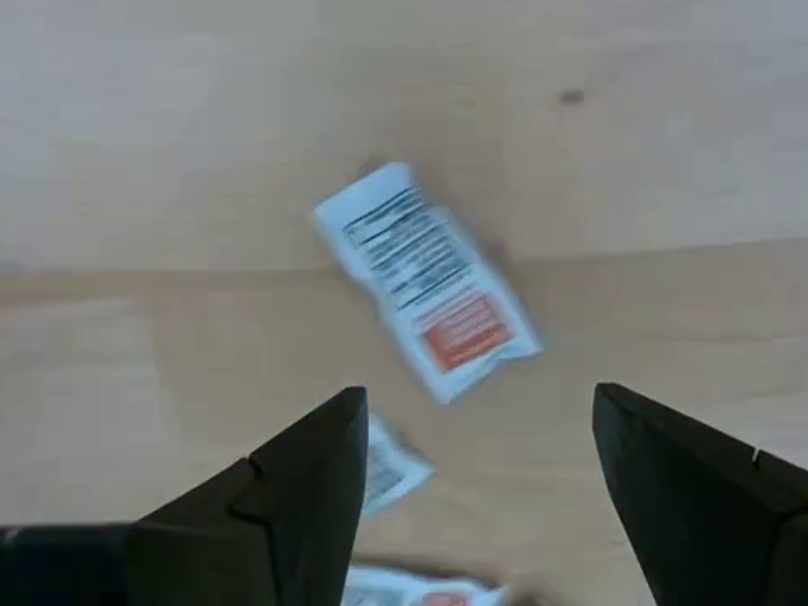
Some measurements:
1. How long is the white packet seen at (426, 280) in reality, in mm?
Around 59 millimeters.
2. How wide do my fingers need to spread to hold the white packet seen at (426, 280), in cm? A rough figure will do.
Around 3 centimeters.
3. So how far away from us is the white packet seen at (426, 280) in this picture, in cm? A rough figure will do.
Around 13 centimeters.
